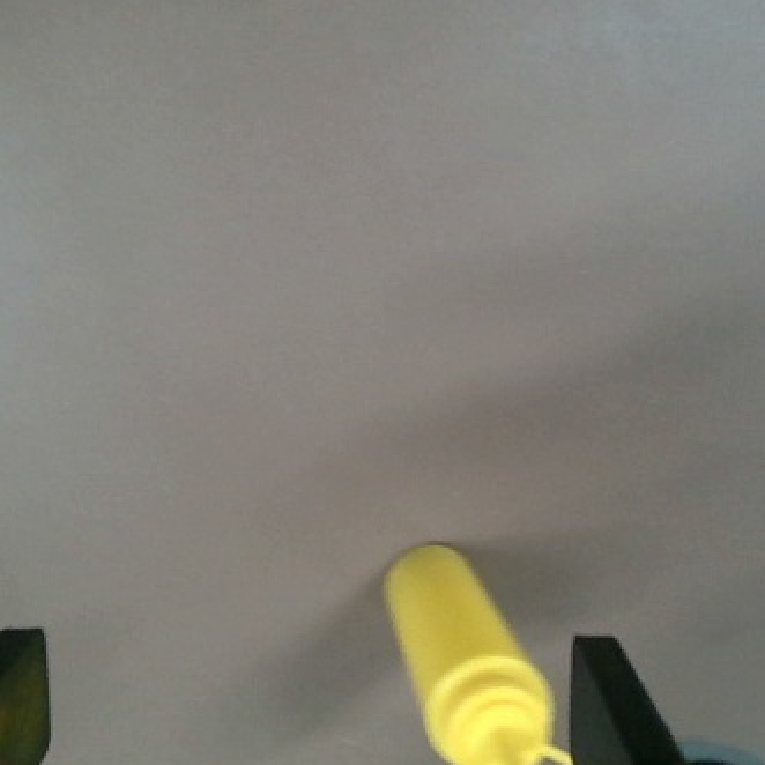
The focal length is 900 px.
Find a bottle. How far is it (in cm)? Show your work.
Location: (463, 664)
Opposite edges: (411, 688), (526, 652)
Apparent span = √((526 - 411)² + (688 - 652)²) = 121 px
Actual span ≈ 4.9 cm
Distance = focal length · actual span / apparent span = 900 · 4.9 / 121 = 36.4 cm
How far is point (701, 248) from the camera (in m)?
0.473
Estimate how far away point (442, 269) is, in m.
0.456
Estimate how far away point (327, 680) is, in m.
0.472
